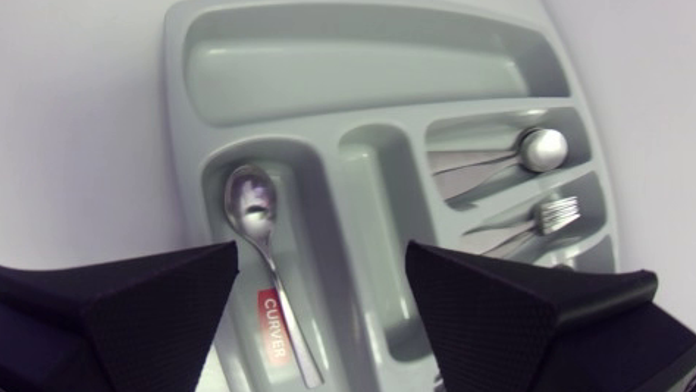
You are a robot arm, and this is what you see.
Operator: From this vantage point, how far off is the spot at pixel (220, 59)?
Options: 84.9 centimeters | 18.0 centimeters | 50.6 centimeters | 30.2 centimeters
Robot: 18.0 centimeters
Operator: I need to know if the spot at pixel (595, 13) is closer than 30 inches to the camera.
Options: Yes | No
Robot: Yes
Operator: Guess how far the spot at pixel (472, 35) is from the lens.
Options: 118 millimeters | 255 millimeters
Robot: 255 millimeters
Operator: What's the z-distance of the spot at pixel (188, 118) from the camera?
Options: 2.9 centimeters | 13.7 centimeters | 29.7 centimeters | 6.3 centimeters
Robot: 13.7 centimeters
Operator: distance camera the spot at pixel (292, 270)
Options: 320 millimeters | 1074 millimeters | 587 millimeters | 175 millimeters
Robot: 175 millimeters
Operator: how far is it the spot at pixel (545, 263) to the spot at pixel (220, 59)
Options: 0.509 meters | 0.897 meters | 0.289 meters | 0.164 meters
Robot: 0.289 meters
